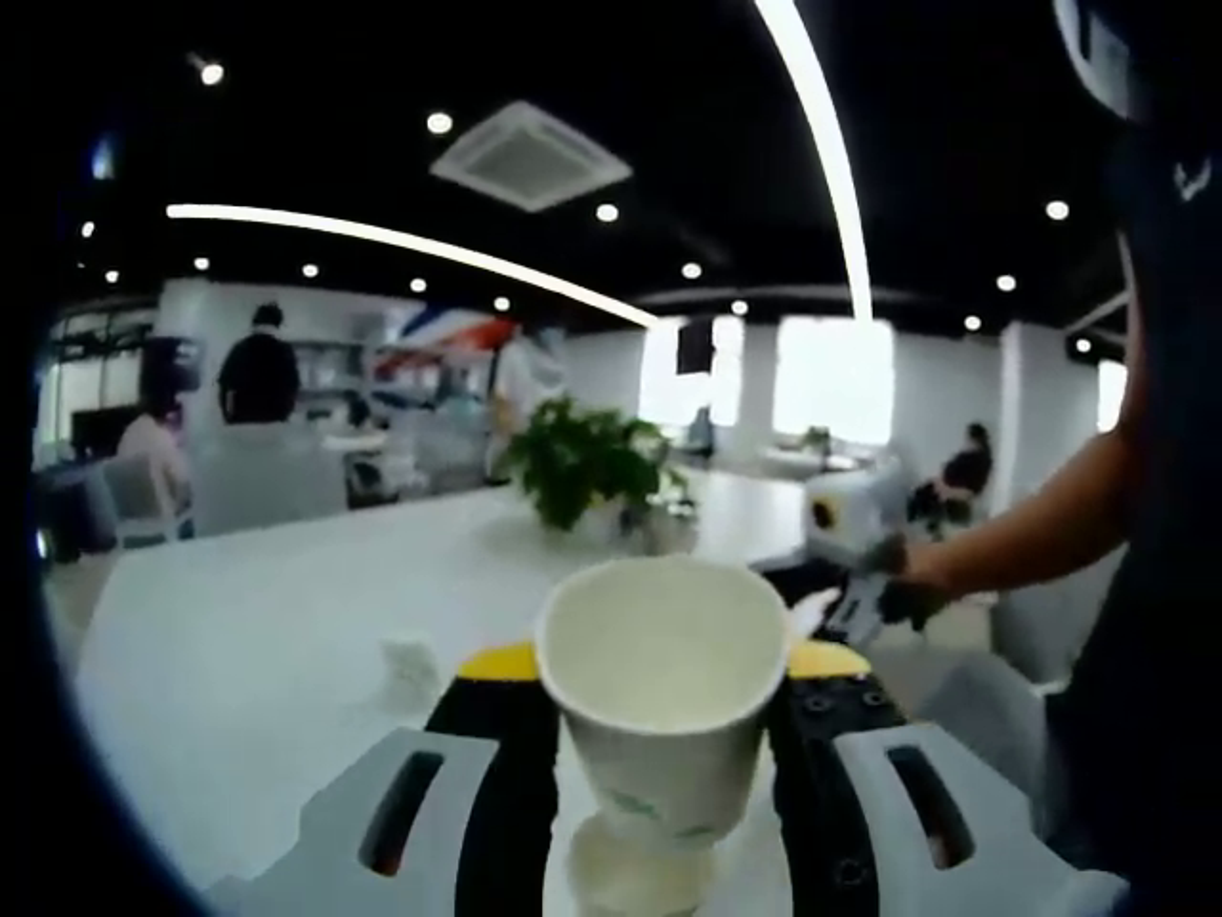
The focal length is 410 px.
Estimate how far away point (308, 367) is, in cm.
338.7
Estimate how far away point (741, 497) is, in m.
1.488
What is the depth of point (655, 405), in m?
6.474
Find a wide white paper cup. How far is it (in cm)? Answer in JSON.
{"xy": [663, 650], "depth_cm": 10.2}
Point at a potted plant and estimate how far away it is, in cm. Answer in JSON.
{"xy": [575, 459], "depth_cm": 72.8}
